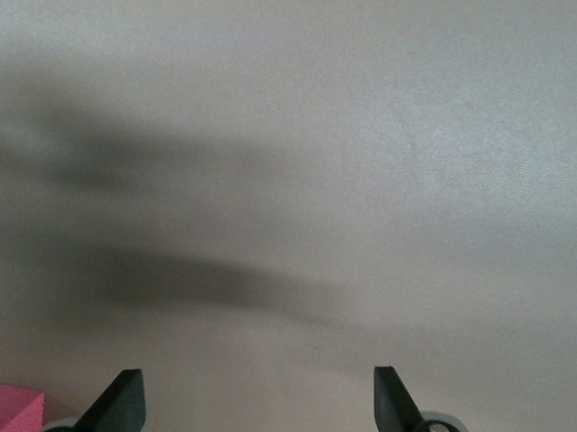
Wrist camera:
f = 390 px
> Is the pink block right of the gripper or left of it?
left
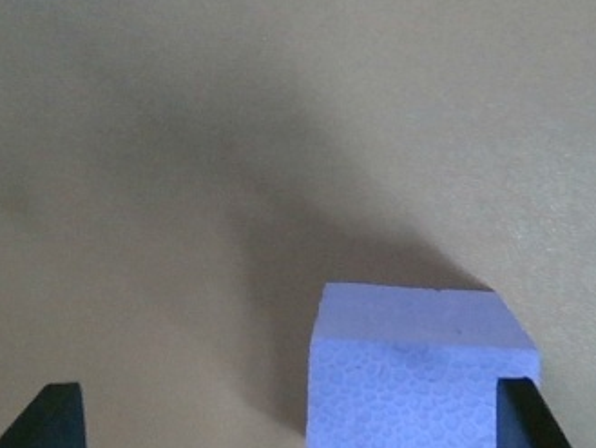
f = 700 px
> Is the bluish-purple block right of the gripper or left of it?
right
